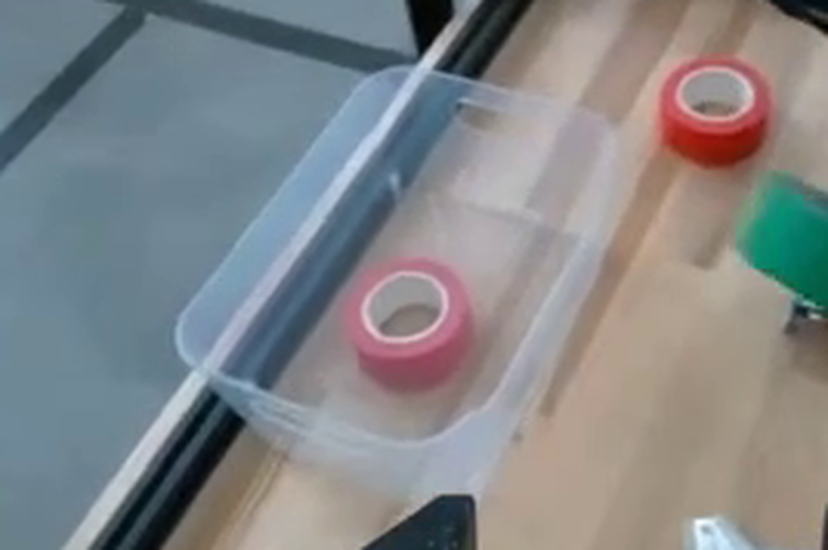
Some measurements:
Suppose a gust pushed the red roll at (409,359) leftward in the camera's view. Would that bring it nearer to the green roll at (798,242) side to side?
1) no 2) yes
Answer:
1)
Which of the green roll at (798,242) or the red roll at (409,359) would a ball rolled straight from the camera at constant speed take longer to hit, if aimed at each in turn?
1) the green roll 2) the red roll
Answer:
2)
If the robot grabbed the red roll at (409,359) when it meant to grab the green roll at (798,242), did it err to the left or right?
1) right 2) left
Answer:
2)
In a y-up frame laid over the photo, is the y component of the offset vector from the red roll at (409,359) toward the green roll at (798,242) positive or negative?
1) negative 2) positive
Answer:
2)
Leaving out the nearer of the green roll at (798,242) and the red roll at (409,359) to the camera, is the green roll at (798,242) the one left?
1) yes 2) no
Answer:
2)
